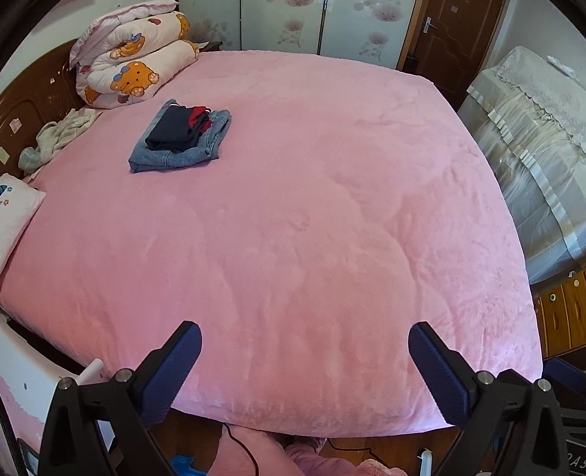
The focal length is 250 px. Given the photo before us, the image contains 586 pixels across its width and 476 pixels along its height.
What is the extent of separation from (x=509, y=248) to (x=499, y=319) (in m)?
0.24

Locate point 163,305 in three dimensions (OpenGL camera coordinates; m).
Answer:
(-0.244, -0.123, -0.403)

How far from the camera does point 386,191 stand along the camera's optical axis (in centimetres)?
58.4

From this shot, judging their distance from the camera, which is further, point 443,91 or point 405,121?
point 443,91

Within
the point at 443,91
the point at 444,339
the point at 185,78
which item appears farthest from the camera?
the point at 443,91

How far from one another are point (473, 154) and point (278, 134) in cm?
74.5

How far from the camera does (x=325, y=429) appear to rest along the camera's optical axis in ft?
1.08

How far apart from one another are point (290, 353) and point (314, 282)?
137mm

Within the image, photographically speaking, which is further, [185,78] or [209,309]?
[185,78]

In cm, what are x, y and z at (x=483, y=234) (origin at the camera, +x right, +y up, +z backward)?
(51.9, 2.0, -52.6)

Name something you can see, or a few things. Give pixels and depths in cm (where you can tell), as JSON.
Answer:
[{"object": "crumpled pale garment", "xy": [60, 137]}, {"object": "small pillow", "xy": [6, 223]}, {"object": "rolled quilt", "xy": [132, 67]}, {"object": "bed", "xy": [303, 231], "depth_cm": 50.4}, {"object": "headboard", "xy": [28, 111]}]

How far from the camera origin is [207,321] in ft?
1.30

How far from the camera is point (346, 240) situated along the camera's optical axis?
49.6 centimetres

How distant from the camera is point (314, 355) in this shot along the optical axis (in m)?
0.37

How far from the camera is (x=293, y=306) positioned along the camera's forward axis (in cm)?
41.7

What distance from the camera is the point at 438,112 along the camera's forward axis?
2.951 ft

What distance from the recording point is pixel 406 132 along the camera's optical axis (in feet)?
2.48

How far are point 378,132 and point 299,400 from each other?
78.6cm
